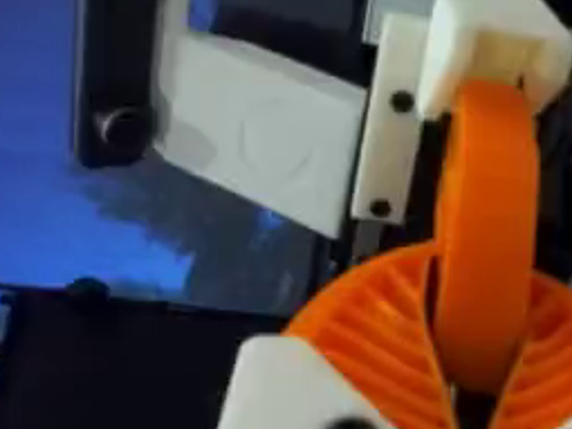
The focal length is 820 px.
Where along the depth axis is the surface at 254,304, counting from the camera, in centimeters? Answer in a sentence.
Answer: The surface at 254,304 sits 232.2cm from the camera.
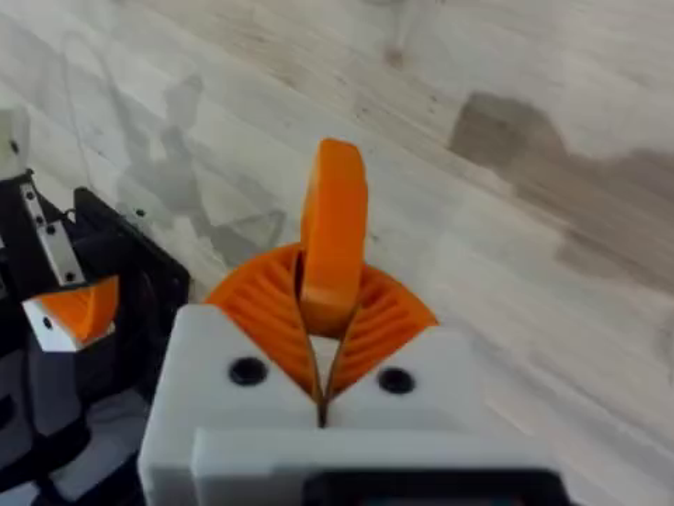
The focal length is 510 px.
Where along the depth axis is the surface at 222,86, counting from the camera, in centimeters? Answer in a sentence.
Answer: The surface at 222,86 sits 41.9cm from the camera.
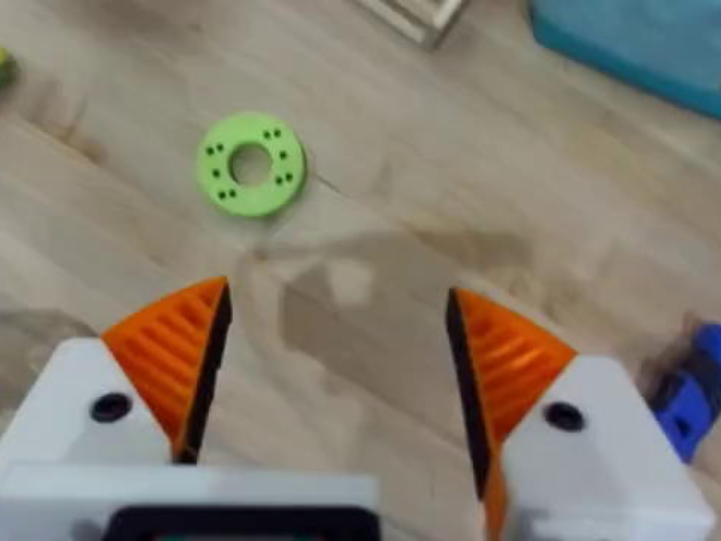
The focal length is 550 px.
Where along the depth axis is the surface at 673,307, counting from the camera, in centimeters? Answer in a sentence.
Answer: The surface at 673,307 sits 49.5cm from the camera.
